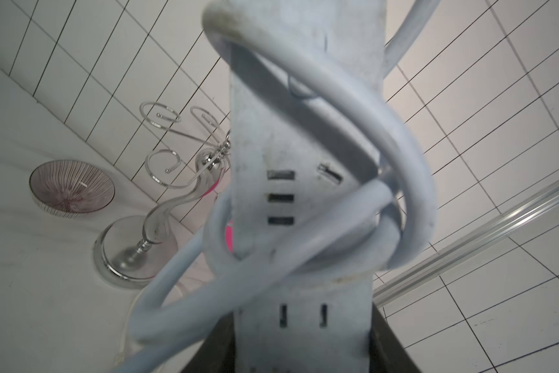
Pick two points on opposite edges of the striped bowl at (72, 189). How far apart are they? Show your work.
Real size ≈ 10.2 cm
Edges: (69, 159), (74, 216)
Size in the image = sqrt((74 - 69)^2 + (216 - 159)^2) = 57 px
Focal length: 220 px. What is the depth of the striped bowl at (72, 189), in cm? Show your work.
Depth = focal length * real size / size in the image = 220 * 10.2 / 57 = 39.4 cm
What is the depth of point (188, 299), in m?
0.067
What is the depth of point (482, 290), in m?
0.427
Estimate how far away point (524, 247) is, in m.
0.423
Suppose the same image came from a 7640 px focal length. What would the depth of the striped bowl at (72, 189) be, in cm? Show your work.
Depth = focal length * real size / size in the image = 7640 * 10.2 / 57 = 1367.2 cm
